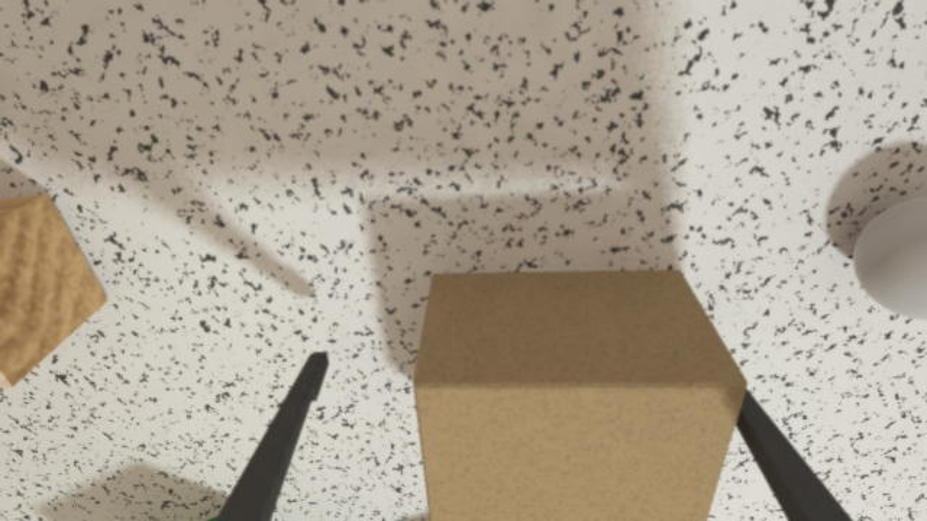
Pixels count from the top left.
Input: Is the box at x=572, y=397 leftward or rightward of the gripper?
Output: right
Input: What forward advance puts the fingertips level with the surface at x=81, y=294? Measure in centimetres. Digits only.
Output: 1.4
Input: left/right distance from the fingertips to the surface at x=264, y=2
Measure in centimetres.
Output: left: 6.1
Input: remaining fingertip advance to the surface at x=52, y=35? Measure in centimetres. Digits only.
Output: 2.3
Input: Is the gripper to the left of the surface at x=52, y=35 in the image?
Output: Nope
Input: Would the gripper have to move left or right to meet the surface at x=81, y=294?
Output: left
